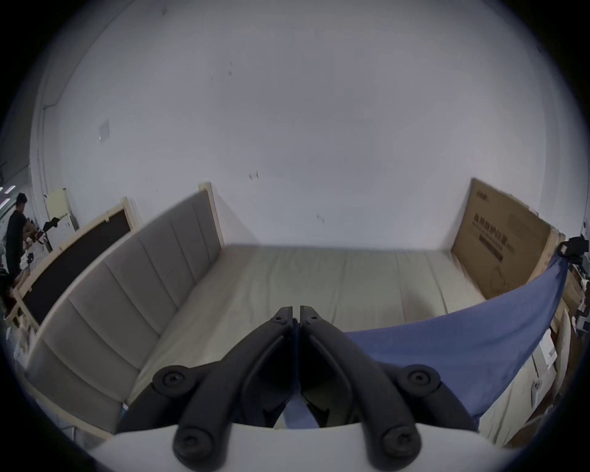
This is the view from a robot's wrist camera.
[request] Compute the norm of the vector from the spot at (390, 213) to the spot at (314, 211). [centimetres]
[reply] 41.0
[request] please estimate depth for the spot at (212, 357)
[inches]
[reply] 16.8
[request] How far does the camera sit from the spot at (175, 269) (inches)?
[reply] 23.3
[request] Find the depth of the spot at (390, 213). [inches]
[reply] 32.7
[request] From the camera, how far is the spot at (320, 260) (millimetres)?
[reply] 854
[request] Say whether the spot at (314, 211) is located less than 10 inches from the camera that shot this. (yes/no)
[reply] no
